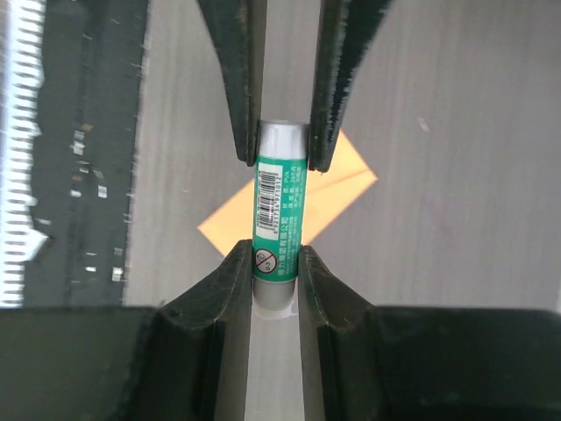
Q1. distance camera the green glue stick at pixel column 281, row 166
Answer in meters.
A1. 0.114m

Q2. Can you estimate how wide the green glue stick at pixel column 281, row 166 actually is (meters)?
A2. 0.018m

